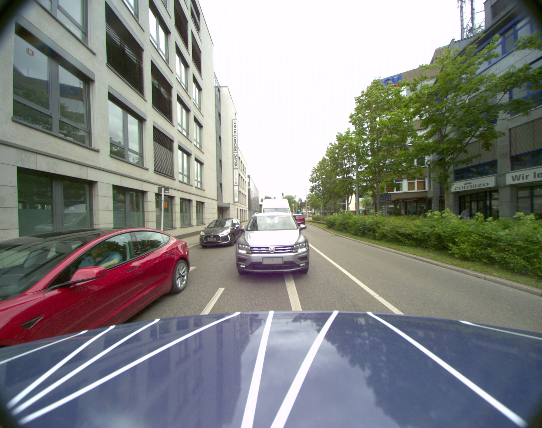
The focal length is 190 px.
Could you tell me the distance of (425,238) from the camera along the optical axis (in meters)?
6.97

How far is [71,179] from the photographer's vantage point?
19.1 ft

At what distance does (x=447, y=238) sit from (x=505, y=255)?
1499 millimetres

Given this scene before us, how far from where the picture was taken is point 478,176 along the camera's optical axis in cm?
1425

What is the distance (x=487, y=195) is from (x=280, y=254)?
2166 cm

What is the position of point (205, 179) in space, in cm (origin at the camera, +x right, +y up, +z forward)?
(-617, 338, 1762)

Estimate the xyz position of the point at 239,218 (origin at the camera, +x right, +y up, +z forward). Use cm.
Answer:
(-601, -47, 3502)

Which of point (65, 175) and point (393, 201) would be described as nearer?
point (65, 175)

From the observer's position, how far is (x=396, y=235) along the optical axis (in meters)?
8.27

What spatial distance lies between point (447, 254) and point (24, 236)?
12.4m

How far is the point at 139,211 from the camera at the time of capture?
9.34 m

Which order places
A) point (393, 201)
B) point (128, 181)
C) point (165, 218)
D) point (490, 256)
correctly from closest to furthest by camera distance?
point (490, 256)
point (128, 181)
point (165, 218)
point (393, 201)

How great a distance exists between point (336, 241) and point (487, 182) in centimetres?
1193

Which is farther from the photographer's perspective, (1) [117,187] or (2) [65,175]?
(1) [117,187]

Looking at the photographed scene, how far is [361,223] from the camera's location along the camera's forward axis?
11425mm

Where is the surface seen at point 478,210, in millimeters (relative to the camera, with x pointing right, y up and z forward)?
(18610, 521, 17115)

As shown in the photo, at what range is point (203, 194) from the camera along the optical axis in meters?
17.0

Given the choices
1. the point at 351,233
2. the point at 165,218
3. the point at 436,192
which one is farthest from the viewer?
the point at 436,192

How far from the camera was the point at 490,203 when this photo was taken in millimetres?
15692

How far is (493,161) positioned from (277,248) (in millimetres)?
18148

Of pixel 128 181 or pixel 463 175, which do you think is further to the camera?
pixel 463 175

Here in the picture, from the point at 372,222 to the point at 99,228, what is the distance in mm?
12391

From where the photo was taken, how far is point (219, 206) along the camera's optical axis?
916 inches
